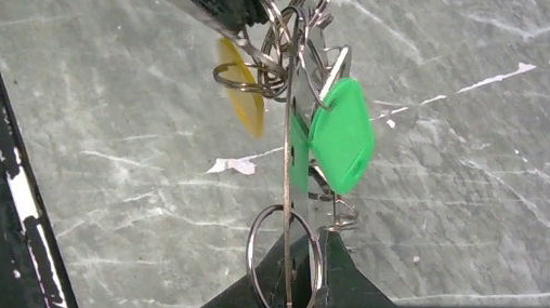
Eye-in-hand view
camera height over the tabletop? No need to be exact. about 32cm
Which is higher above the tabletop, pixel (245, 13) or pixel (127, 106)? pixel (245, 13)
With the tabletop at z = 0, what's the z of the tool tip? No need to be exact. about 18cm
